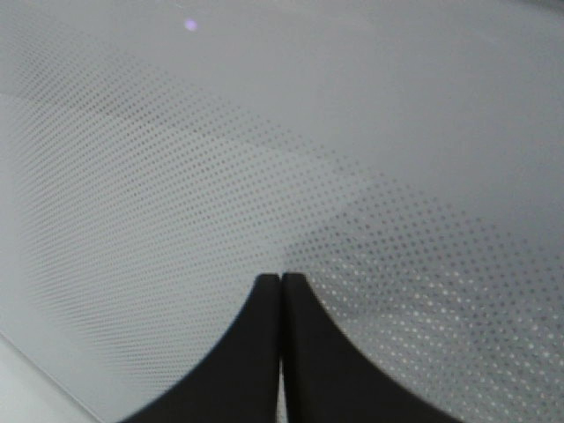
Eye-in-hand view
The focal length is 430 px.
| farther item, point x=25, y=235 vs point x=327, y=406 | point x=25, y=235 |
| farther of point x=20, y=260 and point x=287, y=307 | point x=20, y=260 |
| point x=286, y=312 depth value (cm) | 10 |
| closer one (point x=186, y=406, point x=274, y=315) | point x=186, y=406 |
